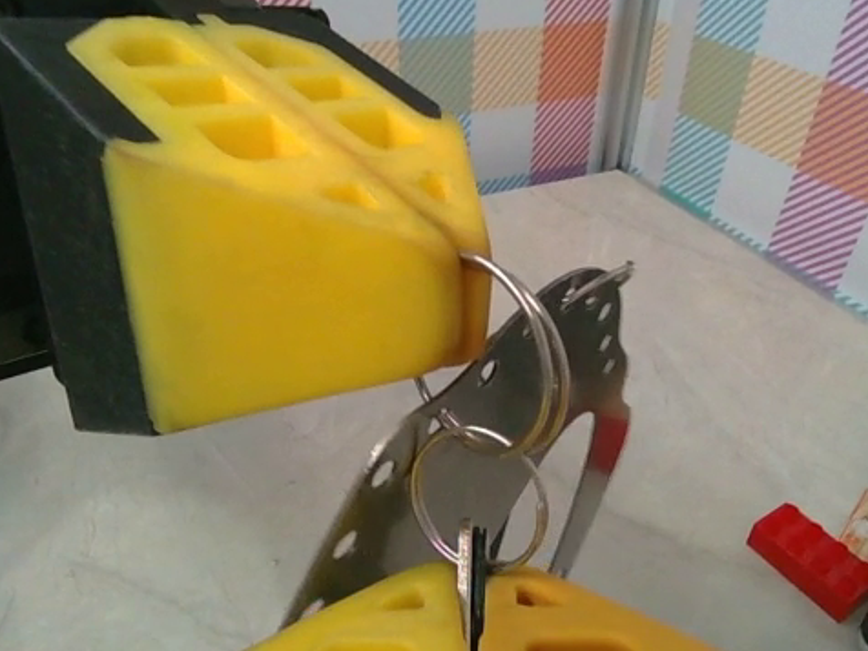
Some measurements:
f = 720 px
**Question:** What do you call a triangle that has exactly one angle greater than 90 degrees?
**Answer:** An obtuse triangle

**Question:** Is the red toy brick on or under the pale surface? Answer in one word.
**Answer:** On

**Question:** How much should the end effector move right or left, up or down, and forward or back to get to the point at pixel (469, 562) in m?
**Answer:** Left 0.001 metres; up 0.009 metres; back 0.002 metres

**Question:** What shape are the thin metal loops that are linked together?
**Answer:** Round, like rings

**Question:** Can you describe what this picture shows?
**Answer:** A yellow and black gripper holds up linked metal rings with a flat, perforated metal piece attached, above a pale surface with a red toy brick on it and a colourful checked pattern behind.

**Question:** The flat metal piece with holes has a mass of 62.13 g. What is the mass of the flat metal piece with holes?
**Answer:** The flat metal piece with holes has a mass of 62.13 g.

